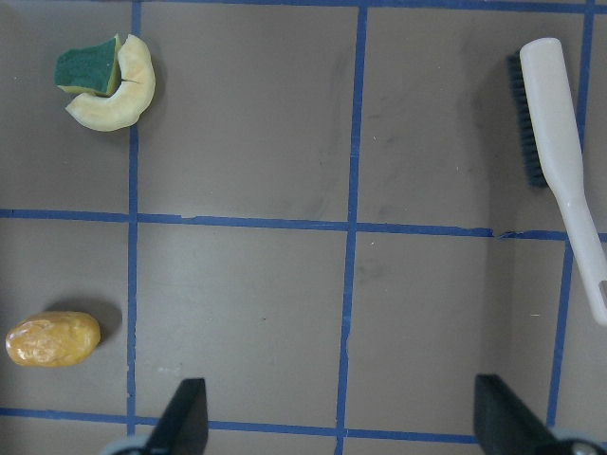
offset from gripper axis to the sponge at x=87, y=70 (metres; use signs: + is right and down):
-0.237, -0.192
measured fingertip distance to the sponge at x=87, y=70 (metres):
0.435
